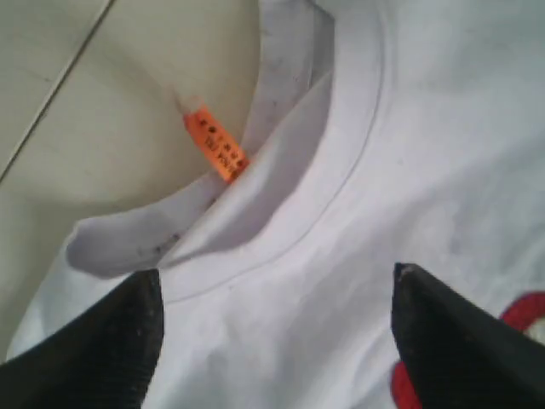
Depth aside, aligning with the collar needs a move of 0.037 metres right and 0.030 metres up.
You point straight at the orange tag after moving 0.025 metres left and 0.025 metres up.
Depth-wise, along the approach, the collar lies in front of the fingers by 0.084 metres.
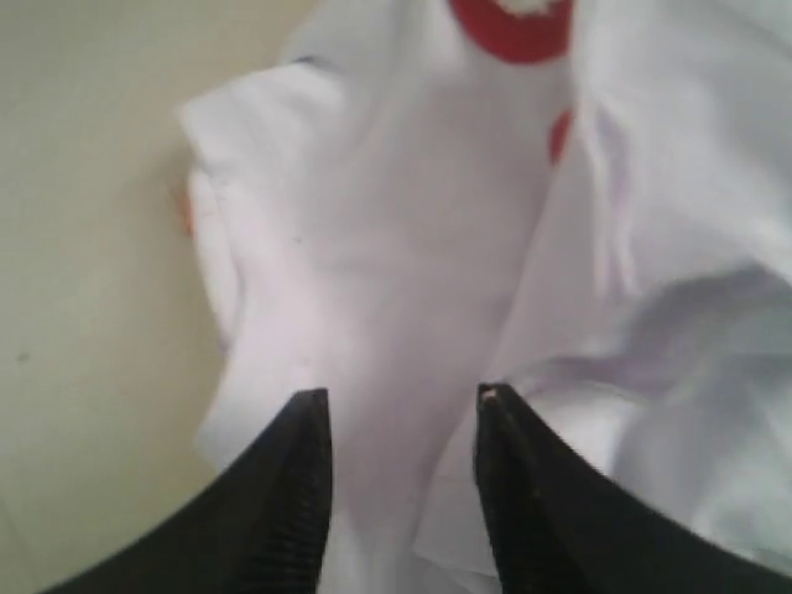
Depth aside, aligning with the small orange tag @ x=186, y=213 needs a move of 0.084 metres left and 0.008 metres up.
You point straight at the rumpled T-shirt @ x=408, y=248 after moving 0.003 metres right and 0.008 metres up.
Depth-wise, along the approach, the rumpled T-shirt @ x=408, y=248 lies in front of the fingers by 0.090 metres.
